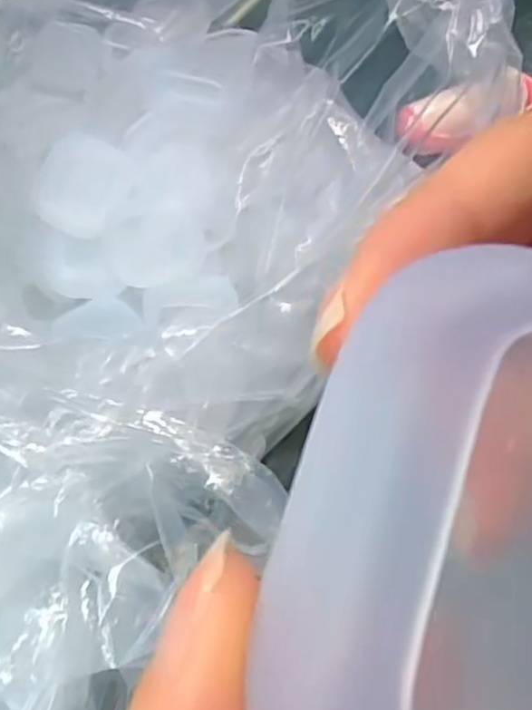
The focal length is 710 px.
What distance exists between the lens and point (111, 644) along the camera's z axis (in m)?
0.270

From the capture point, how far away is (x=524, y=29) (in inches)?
27.25

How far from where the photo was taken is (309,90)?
1.470 feet

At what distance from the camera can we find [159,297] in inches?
15.35

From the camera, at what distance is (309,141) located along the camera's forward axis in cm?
45.6

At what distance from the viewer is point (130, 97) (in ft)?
1.391
